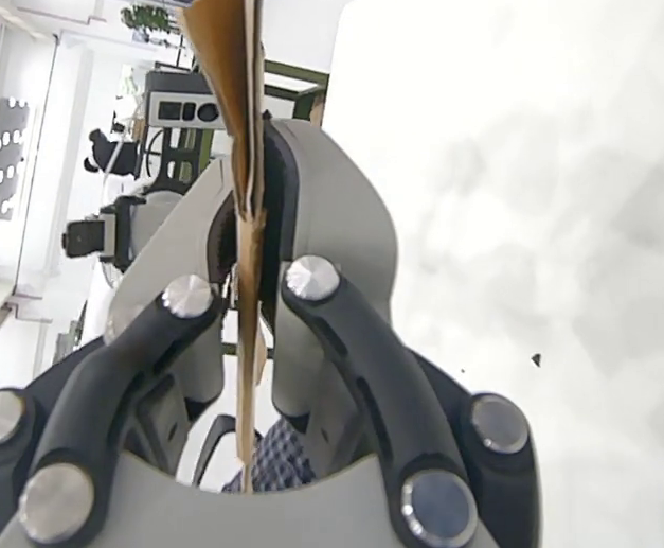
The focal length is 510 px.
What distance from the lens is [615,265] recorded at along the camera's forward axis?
12.02 inches

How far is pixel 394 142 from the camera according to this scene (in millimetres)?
549

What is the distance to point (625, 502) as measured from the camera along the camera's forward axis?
0.30m

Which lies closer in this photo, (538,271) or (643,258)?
(643,258)

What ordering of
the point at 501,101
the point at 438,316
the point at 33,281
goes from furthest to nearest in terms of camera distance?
1. the point at 33,281
2. the point at 438,316
3. the point at 501,101

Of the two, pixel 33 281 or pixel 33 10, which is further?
pixel 33 281

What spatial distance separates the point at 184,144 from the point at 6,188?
7177 mm

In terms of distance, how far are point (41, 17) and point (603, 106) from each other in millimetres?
7121

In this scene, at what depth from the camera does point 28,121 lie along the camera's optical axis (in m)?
5.99

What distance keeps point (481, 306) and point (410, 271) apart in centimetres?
10.8

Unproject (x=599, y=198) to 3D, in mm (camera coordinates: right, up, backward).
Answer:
(159, 45, -313)

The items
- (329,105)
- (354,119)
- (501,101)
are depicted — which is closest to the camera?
(501,101)

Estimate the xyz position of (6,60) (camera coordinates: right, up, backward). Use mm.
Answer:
(-4284, 2697, -5701)

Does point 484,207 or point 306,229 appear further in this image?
point 484,207

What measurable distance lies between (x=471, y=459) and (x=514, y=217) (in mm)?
333

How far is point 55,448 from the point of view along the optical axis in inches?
2.56

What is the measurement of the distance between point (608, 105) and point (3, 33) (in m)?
7.61

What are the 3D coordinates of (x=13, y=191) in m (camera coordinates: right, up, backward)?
(-4.252, 1.021, -6.163)

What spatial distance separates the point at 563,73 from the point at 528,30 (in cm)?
5.4

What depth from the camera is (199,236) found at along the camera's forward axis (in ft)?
0.32

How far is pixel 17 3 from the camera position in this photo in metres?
5.26

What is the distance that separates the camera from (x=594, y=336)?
0.32 m

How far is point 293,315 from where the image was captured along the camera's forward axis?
0.281 ft
